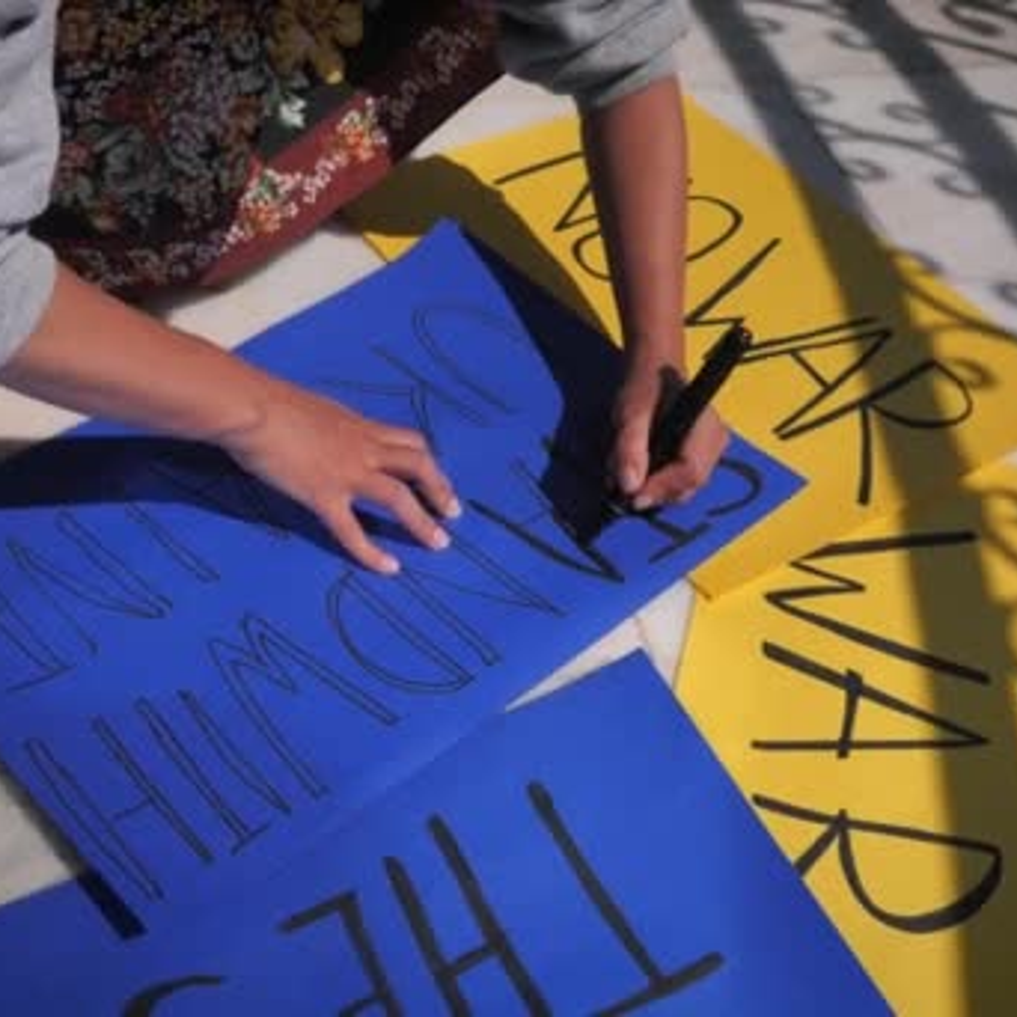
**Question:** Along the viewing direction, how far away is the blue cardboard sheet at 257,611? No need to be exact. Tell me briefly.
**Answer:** It's 97 cm away.

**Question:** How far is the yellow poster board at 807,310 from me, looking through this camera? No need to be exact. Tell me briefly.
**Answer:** The camera is 123 cm from the yellow poster board at 807,310.

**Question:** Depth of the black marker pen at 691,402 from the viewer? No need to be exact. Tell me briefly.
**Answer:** I'd estimate 98 cm.

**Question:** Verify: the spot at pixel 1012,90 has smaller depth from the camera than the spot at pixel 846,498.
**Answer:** No

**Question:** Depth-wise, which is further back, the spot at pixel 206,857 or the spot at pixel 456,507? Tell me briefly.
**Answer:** The spot at pixel 456,507 is more distant.

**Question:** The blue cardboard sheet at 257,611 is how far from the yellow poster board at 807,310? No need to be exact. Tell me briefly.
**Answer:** About 50 cm, straight-line.

